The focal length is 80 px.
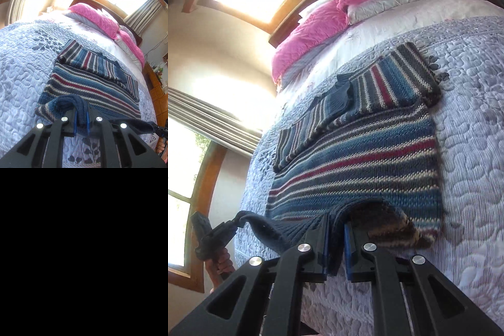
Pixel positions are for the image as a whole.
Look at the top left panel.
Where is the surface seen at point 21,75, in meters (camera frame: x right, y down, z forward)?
(-0.176, -0.024, 0.174)

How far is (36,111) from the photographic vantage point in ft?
0.519

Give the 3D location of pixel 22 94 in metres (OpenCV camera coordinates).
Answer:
(-0.157, 0.026, 0.160)

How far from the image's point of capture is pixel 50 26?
37.4 cm

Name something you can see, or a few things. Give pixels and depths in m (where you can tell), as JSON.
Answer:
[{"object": "striped sweater", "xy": [87, 82], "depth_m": 0.298}, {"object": "bed quilt", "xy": [10, 72]}]

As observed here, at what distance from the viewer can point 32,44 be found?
24.0 centimetres

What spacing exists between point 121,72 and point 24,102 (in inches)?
19.74

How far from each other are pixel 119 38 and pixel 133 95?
0.770 meters

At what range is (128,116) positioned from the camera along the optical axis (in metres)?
0.315

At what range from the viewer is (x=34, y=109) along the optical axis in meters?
0.165

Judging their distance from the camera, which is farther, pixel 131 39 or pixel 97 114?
pixel 131 39

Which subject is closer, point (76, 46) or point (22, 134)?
point (22, 134)

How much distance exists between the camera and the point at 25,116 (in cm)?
14.0

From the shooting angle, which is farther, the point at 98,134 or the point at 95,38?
the point at 95,38

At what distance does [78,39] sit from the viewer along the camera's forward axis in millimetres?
463

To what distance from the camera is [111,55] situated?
21.87 inches

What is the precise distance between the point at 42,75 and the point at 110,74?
301 millimetres

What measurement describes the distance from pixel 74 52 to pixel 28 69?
0.215 m
